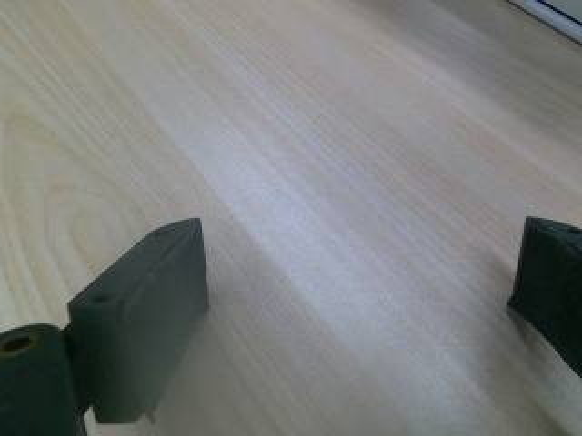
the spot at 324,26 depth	154 mm
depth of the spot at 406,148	122 mm
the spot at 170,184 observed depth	123 mm
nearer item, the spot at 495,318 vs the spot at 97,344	the spot at 97,344
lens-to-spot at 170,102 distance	140 mm
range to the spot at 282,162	124 mm
